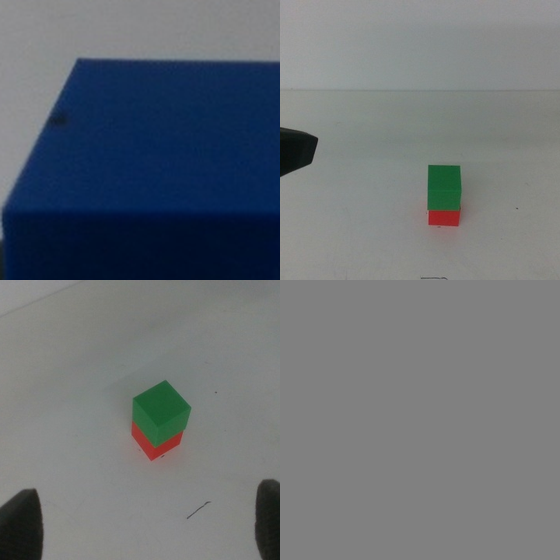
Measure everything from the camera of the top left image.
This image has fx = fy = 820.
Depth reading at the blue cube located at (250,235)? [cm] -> about 8.8cm
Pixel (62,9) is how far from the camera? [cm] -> about 28.6cm
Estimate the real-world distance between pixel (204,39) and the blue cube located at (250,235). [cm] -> about 19.9cm
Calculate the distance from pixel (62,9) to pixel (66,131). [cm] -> about 17.9cm
